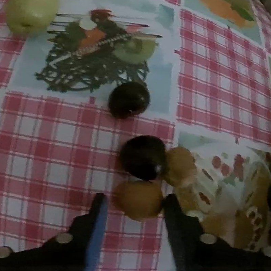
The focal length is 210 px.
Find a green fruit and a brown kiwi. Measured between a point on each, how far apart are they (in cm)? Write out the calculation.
Green fruit: at (31, 5), depth ≈ 10.3 cm
Brown kiwi: at (138, 199), depth ≈ 11.7 cm
Offset in the image plane ≈ 14.0 cm
Depth offset = 11.7 - 10.3 = 1.4 cm
Distance = √(offset in the image plane² + depth offset²) = √(14.0² + 1.4²) = 14.1 cm
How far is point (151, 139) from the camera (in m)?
0.126
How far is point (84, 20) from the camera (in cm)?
14.5
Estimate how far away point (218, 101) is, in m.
0.168
